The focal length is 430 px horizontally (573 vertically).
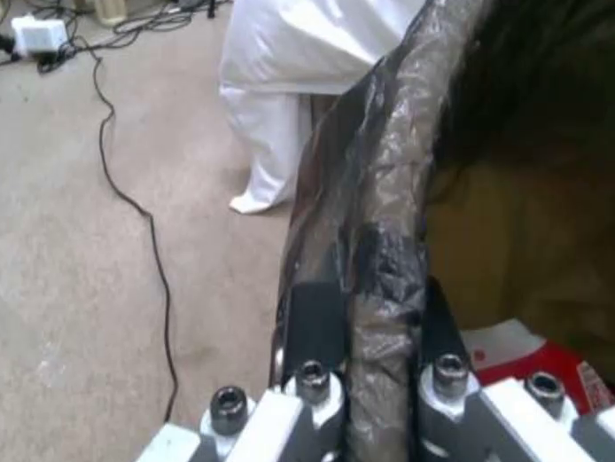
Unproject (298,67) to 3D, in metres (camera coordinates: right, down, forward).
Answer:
(-0.016, -0.214, 0.768)

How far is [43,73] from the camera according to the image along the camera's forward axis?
4.945 feet

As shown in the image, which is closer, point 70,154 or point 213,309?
point 213,309

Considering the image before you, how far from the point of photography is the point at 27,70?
5.041 feet

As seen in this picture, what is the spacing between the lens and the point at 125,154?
3.716 feet

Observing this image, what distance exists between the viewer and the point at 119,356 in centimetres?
71.3

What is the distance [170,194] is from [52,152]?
40.3 cm

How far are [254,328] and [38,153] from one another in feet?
2.623

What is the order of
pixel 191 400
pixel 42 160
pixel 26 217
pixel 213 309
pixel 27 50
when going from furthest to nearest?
pixel 27 50 → pixel 42 160 → pixel 26 217 → pixel 213 309 → pixel 191 400

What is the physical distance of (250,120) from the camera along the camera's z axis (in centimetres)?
87.3

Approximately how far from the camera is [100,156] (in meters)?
1.133

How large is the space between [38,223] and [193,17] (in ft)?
3.557

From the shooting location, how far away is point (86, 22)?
6.005 feet

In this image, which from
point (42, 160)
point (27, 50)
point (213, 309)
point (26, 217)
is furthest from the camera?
point (27, 50)

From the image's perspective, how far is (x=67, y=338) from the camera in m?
0.746

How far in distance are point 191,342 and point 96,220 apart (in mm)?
392

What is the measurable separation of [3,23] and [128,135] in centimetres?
113.0

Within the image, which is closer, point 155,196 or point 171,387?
point 171,387

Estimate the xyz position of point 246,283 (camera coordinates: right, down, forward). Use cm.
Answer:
(-11.2, 7.3, 80.3)

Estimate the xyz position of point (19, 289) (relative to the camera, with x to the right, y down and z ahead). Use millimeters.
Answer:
(-553, 84, 831)

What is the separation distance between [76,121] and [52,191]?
0.286 meters

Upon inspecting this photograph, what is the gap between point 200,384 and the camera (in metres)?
0.669
